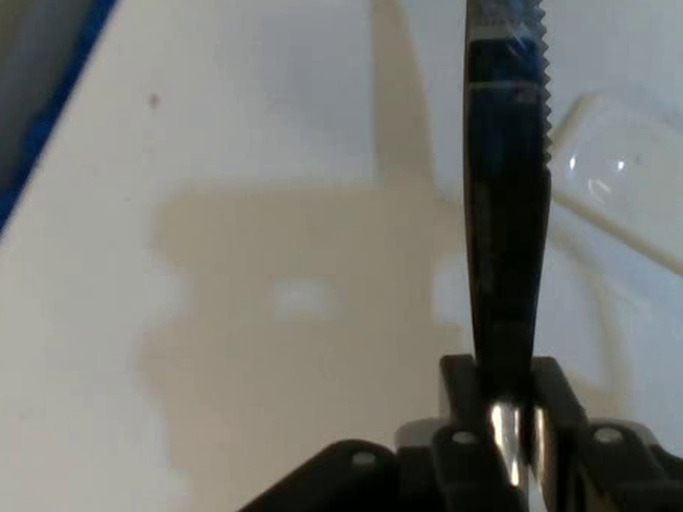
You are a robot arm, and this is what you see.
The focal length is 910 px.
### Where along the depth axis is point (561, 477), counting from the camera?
148 millimeters

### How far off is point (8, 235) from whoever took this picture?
314 millimeters

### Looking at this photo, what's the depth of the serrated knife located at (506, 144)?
157 millimeters

